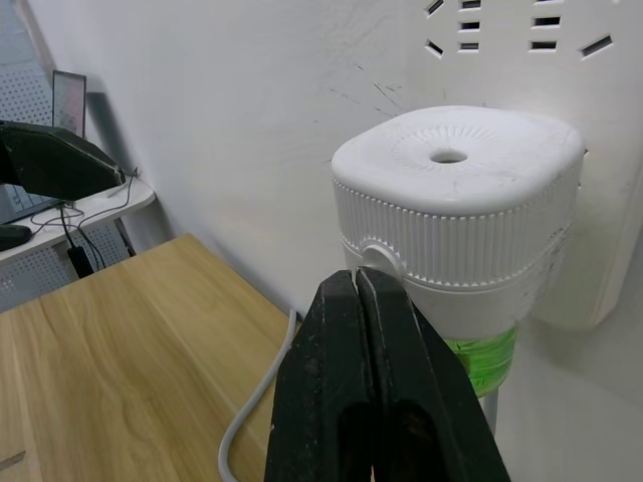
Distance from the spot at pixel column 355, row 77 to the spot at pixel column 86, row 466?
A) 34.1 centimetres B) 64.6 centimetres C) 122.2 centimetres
A) 34.1 centimetres
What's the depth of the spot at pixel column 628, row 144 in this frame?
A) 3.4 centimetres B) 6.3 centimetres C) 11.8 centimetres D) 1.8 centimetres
C) 11.8 centimetres
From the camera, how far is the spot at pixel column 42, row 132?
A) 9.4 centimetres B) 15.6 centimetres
B) 15.6 centimetres
